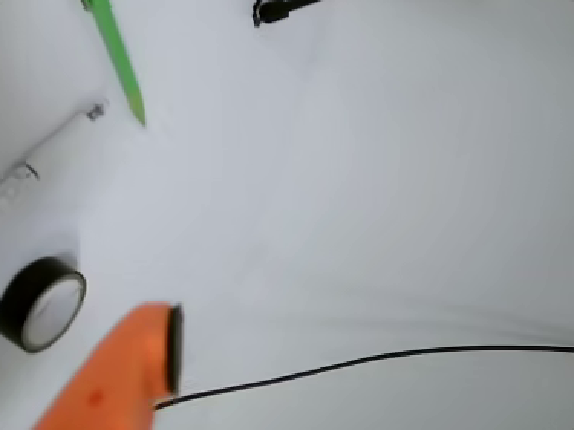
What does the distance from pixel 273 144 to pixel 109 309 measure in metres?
0.26

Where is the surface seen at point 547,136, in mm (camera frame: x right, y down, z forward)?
(241, -74, 510)

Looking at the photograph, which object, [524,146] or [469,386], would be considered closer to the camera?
[524,146]

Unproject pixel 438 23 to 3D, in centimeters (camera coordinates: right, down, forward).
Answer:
(14.1, -18.0, 49.7)

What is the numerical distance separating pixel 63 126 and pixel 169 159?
12.0 centimetres

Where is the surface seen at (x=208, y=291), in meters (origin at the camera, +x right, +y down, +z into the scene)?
(-0.087, 0.085, 0.577)

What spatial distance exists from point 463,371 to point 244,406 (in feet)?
1.13

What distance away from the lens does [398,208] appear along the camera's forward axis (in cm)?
59.5

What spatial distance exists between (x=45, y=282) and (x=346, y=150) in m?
0.40

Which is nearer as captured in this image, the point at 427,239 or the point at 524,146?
the point at 524,146

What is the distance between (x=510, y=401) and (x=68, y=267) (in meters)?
0.57

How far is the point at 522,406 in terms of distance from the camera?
0.65 metres

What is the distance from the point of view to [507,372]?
637 mm

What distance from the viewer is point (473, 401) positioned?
0.67 metres

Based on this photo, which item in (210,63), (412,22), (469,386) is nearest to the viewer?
(210,63)

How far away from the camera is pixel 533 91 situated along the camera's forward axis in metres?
0.50

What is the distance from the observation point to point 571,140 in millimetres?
503

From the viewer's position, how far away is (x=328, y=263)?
65.8 cm

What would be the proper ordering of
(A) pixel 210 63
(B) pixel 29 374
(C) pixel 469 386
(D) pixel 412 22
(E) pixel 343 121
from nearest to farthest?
(B) pixel 29 374 < (A) pixel 210 63 < (D) pixel 412 22 < (E) pixel 343 121 < (C) pixel 469 386

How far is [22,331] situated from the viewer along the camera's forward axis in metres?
0.25

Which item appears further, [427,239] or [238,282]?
[238,282]

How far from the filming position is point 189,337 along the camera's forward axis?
582 mm

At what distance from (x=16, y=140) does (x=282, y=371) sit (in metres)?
0.61
